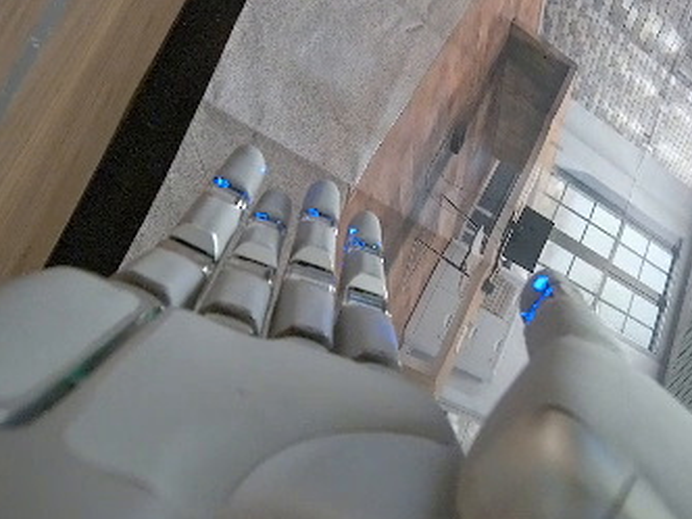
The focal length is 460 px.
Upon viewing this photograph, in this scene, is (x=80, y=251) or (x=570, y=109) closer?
(x=80, y=251)

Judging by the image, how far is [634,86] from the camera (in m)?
0.66

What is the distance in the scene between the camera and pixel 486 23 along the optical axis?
23.32 inches

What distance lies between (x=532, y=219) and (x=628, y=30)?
315mm

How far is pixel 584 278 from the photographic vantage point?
66.3 cm

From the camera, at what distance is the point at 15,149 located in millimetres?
352

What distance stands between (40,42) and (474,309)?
1.721 feet

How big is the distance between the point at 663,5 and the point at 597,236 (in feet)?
1.17

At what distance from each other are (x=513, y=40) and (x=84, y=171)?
550 millimetres

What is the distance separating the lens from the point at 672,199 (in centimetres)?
69.3

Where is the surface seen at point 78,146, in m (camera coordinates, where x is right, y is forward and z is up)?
(-0.253, 0.463, 0.101)

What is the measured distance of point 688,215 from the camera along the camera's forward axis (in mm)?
704

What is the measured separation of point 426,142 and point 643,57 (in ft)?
1.28

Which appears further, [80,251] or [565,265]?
[565,265]

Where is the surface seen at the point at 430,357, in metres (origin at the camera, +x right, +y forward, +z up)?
(0.115, 0.616, -0.119)

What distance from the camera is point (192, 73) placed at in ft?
1.78

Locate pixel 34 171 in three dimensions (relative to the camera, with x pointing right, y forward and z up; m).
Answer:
(-0.251, 0.399, 0.068)

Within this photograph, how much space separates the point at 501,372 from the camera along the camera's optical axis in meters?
0.64

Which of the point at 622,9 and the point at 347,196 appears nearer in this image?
the point at 347,196

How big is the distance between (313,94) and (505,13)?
29.2 cm

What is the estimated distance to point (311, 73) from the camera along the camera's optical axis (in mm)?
547
